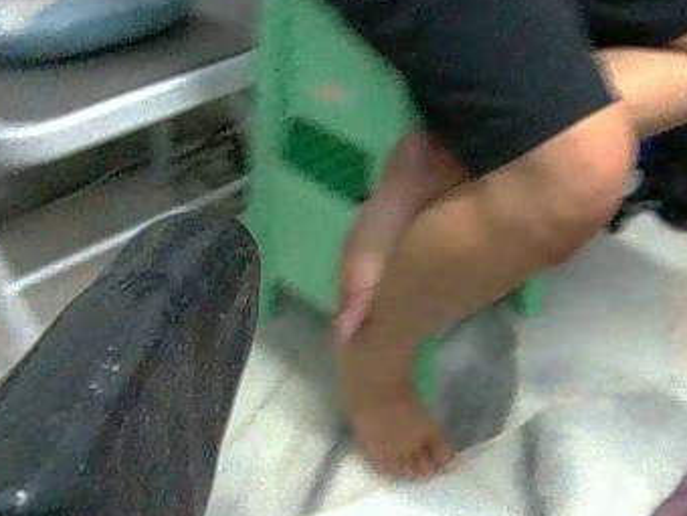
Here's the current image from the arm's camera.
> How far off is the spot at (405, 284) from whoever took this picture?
79.9 cm.
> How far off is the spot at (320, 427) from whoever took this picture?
105.6 cm.
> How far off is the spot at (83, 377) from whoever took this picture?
6.9 cm.
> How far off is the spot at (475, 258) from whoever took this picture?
71.5 cm.
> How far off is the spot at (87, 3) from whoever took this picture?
99.7 cm.
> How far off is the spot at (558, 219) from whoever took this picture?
65.6 cm.
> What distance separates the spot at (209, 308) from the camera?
8.6 cm.
